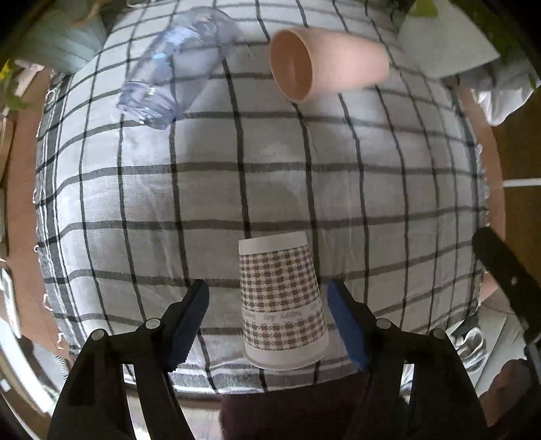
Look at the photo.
1. Pixel <131, 286> is it farther from camera than pixel <242, 253>? Answer yes or no.
Yes.
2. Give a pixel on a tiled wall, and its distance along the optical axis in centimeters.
Can't see any tiled wall.
3. What is the true 3D distance from pixel <381, 121> to the houndstooth paper cup at <283, 301> in centimeters?
~21.5 centimeters.
4. What depth does the camera see the checked cloth at <237, 190> at in centimeters?
~18.0 centimeters.
5. Locate a pink cup with one point.
<324, 64>
